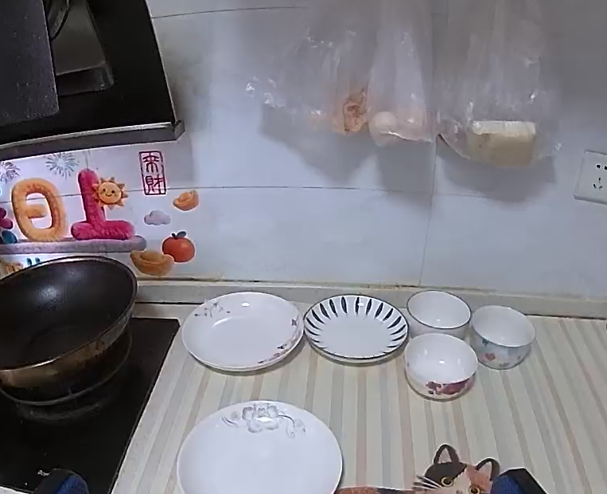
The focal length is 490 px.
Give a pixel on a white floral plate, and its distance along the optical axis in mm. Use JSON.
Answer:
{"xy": [241, 332], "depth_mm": 858}

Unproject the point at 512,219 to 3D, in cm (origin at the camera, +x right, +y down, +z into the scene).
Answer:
(37.7, -6.0, 82.8)

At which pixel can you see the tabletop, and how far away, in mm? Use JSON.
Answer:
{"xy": [547, 425], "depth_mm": 651}

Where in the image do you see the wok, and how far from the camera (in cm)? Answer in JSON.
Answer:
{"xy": [46, 322], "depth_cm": 75.6}

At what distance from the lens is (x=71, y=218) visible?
2.887ft

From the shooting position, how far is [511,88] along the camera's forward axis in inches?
25.04

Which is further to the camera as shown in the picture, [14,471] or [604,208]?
[604,208]

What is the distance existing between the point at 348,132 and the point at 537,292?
20.08 inches

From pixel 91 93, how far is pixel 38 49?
0.558 ft

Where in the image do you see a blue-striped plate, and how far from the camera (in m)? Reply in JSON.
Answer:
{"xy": [356, 328], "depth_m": 0.864}

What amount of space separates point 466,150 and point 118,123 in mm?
525

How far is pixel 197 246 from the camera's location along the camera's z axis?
90.2 centimetres

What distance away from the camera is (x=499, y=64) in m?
0.631

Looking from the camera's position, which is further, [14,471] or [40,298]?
[40,298]

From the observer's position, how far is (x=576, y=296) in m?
0.892

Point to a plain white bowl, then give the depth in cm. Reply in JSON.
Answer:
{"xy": [437, 314], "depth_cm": 80.9}

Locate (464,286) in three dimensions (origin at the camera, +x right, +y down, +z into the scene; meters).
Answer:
(0.312, 0.069, 0.905)

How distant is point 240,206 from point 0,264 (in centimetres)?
57.5

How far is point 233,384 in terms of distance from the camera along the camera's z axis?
2.430 ft

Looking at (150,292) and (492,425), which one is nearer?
(492,425)

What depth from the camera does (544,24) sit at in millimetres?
650

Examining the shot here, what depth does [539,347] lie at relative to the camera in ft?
2.683

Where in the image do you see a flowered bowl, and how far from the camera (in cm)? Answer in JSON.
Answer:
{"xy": [501, 336], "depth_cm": 75.1}
